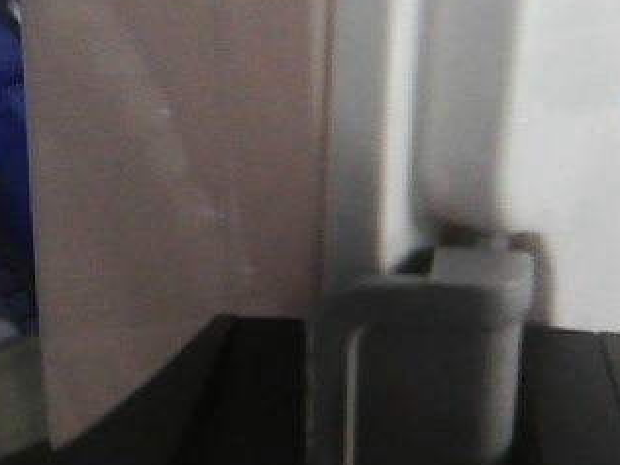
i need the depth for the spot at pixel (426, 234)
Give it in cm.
Somewhere near 11.2 cm.
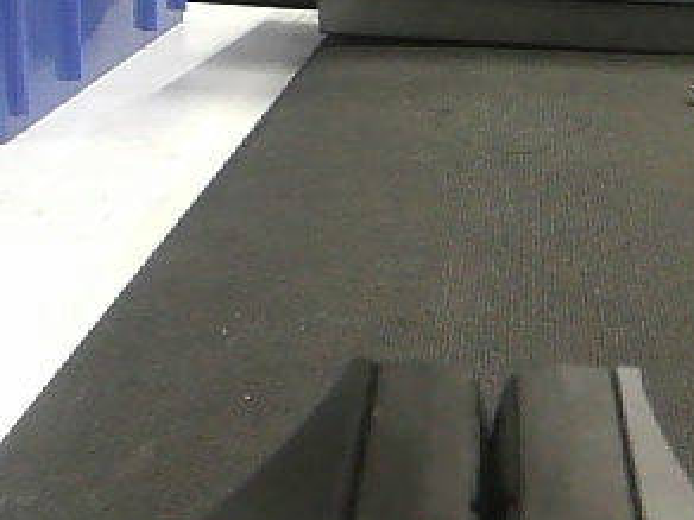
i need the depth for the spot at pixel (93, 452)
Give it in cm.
Somewhere near 41.6 cm.
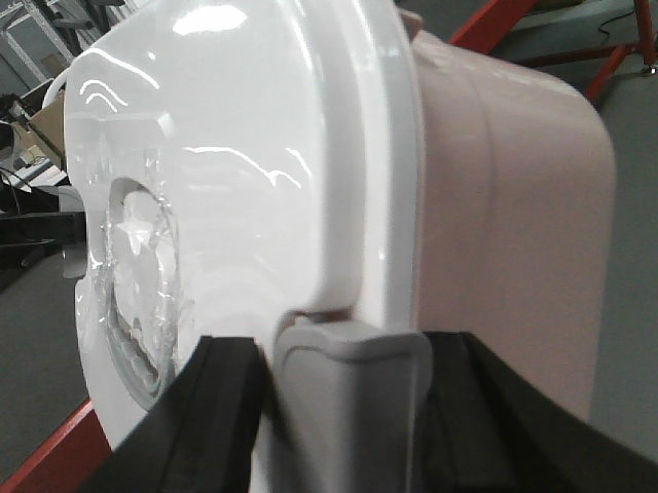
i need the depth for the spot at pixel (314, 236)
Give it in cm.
Somewhere near 10.3 cm.
